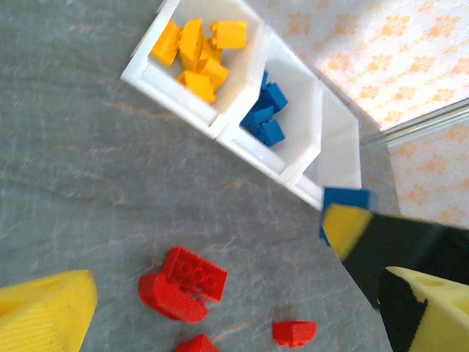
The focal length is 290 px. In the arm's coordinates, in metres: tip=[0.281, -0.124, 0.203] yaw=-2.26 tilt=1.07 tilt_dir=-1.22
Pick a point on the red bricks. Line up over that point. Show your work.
Red bricks: pixel (191, 275)
Going straight down, the gripper lands at: (70, 293)
Gap right in the image ≈ 0.098 m
Gap up in the image ≈ 0.018 m
Image right, in the arm's axes = (cos(yaw), sin(yaw)) = (cos(-2.26), sin(-2.26)) = (-0.636, -0.772)
Image up, in the arm's axes = (-sin(yaw), cos(yaw)) = (0.772, -0.636)
Move = gap right × image right + gap up × image up = 0.098 × (-0.636, -0.772) + 0.018 × (0.772, -0.636) = (-0.048, -0.087) m
Goal = tip + move = (0.281, -0.124) + (-0.048, -0.087) = (0.233, -0.211) m
Length of the move = √((-0.048)² + (-0.087)²) = 0.099 m
Lined up before the move (within 0.02 m)? 0.099 ≥ 0.02, so no
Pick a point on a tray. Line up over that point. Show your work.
Tray: pixel (304, 125)
Going straight down, the gripper lands at: (70, 293)
Gap right in the image ≈ 0.242 m
Gap up in the image ≈ 0.223 m
Image right, in the arm's axes = (cos(yaw), sin(yaw)) = (cos(-2.26), sin(-2.26)) = (-0.636, -0.772)
Image up, in the arm's axes = (-sin(yaw), cos(yaw)) = (0.772, -0.636)
Move = gap right × image right + gap up × image up = 0.242 × (-0.636, -0.772) + 0.223 × (0.772, -0.636) = (0.018, -0.329) m
Goal = tip + move = (0.281, -0.124) + (0.018, -0.329) = (0.299, -0.453) m
Length of the move = √(0.018² + (-0.329)²) = 0.329 m
Lined up before the move (within 0.02 m)? 0.329 ≥ 0.02, so no
